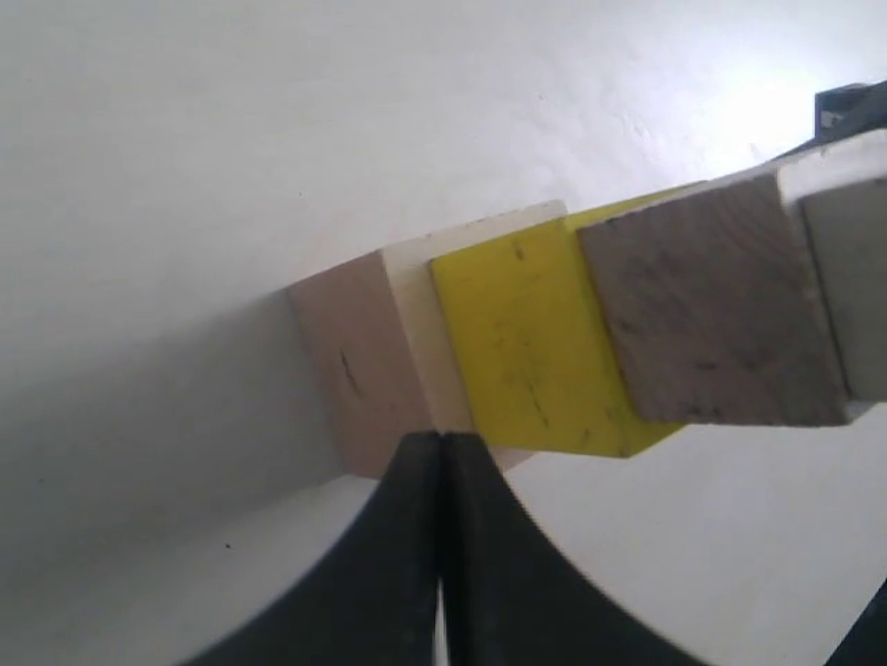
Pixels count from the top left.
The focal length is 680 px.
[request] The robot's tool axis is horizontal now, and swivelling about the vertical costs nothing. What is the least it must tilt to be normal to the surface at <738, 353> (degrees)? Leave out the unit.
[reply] 0
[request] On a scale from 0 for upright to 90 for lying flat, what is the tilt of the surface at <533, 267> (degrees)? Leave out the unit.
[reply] 0
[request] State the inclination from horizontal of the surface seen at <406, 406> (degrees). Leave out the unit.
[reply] 90
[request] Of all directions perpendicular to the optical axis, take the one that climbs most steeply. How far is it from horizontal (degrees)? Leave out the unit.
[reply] 33
